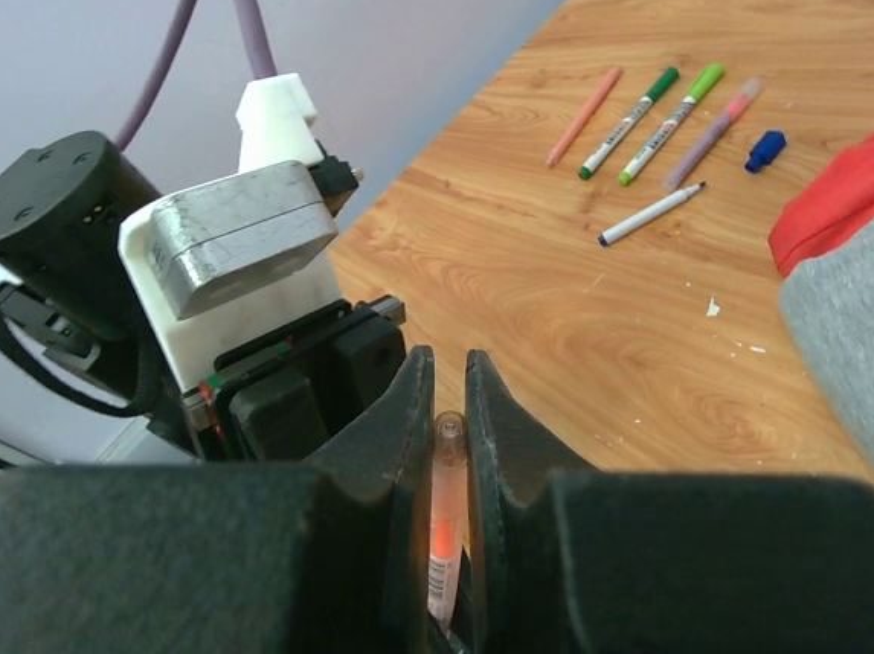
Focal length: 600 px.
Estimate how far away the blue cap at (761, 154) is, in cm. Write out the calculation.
True size ≈ 3.5 cm
Endpoints: (746, 169), (782, 134)
Apparent size = √((782 - 746)² + (169 - 134)²) = 50 px
Distance = focal length · true size / apparent size = 600 · 3.5 / 50 = 42.0 cm
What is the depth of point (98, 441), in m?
0.717
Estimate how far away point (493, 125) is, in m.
0.699
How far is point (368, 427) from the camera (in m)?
0.095
